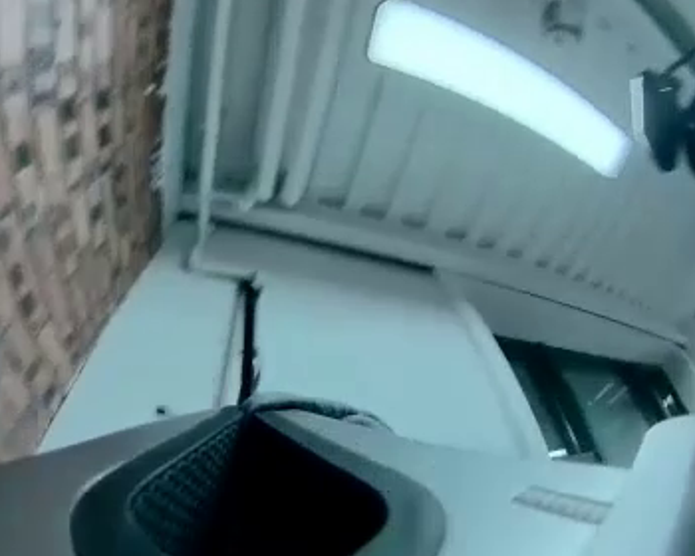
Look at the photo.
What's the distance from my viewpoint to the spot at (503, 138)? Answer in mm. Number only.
1494
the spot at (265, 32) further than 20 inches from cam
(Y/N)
Y
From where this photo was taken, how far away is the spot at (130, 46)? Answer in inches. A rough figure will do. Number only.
16
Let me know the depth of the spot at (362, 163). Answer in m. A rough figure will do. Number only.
1.46
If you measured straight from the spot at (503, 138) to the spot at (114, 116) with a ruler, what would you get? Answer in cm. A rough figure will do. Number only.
170
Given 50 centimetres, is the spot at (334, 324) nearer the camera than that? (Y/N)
N
